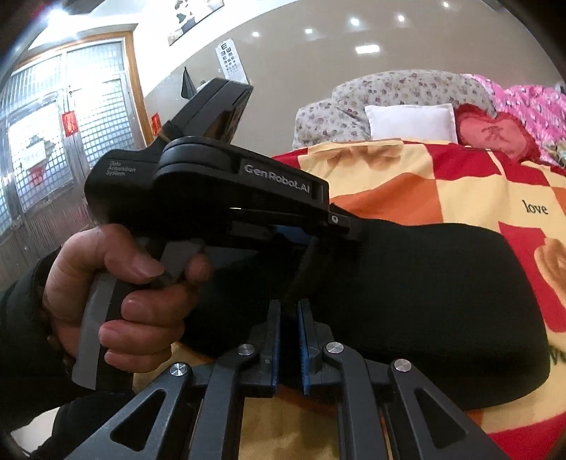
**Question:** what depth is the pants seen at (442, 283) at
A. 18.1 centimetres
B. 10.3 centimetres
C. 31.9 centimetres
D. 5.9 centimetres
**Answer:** B

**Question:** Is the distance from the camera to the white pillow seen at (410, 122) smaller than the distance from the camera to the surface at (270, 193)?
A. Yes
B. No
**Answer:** B

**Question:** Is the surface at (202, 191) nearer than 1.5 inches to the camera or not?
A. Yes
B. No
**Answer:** B

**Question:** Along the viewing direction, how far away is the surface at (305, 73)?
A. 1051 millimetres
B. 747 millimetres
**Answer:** A

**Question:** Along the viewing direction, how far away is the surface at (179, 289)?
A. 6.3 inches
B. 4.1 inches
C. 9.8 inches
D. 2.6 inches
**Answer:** B

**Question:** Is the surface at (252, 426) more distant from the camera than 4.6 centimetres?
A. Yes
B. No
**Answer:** A

